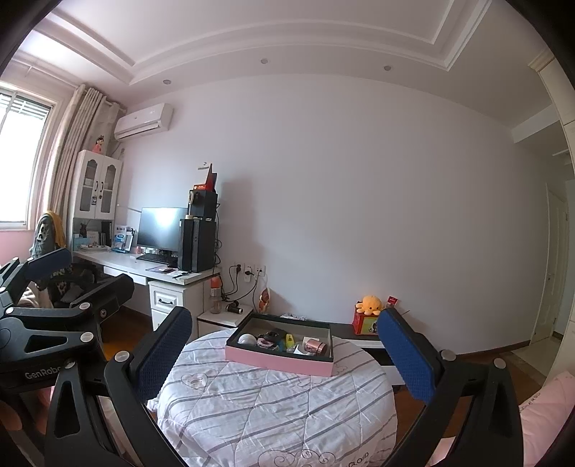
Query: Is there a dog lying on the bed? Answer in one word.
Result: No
Query: Tell me which of the pink tray near (277,361) and the point at (353,79) sits nearer to the lens.
Result: The pink tray near (277,361)
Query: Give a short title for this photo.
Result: Gripper facing a tidy bedroom
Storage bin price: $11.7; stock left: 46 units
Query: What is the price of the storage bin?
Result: The storage bin costs $11.7.
Query: Answer this for the image: the point at (274,368) closer to the camera than the point at (225,389)? True or false?
Result: False
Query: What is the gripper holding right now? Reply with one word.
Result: Nothing
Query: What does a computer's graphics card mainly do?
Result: A graphics card mainly produces the images that are shown on the screen.
